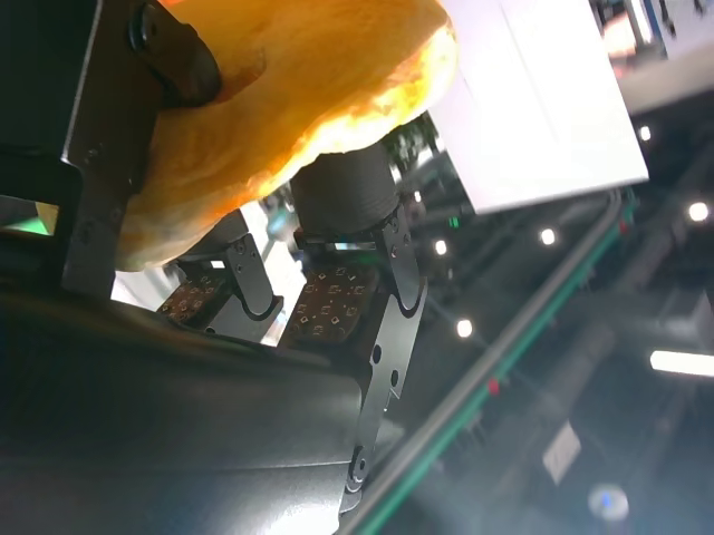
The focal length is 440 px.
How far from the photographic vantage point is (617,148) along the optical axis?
82.50 inches

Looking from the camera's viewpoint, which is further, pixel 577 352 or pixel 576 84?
pixel 577 352

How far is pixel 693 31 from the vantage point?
366.6 cm

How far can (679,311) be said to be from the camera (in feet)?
9.912

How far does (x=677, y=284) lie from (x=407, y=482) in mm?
2419

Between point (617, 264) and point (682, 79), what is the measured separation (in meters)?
2.014

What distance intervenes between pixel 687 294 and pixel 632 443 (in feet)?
3.975

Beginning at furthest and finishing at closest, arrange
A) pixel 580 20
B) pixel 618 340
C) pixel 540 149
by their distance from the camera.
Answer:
pixel 618 340
pixel 540 149
pixel 580 20

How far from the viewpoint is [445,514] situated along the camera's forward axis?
270.1 centimetres

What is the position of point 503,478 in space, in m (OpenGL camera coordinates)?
(0.891, -1.344, -2.721)

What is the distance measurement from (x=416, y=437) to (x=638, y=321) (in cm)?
179.7

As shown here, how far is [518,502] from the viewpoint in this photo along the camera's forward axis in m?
2.606

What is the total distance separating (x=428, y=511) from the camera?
274.8 centimetres

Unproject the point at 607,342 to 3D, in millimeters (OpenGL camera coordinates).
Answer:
(1740, -543, -3062)

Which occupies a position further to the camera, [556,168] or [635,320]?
[635,320]

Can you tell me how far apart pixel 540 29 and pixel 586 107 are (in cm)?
42.8

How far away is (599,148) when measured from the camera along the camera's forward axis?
7.048 feet

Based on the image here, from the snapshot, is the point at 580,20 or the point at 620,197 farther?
the point at 620,197

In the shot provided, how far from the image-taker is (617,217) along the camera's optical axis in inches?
152.76

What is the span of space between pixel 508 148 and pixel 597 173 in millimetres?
495

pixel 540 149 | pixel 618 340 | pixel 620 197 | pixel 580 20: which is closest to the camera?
pixel 580 20

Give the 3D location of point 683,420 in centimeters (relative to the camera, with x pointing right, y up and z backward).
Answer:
(193.4, -93.2, -258.9)

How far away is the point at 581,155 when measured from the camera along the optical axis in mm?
2223
